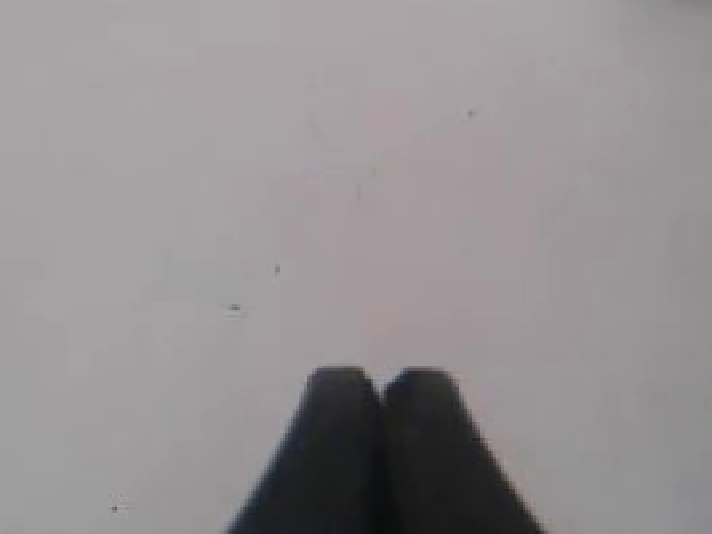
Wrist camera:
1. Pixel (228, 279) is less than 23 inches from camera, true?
Yes.
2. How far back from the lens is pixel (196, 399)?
33.6 centimeters.
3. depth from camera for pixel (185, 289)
36.6 centimeters.
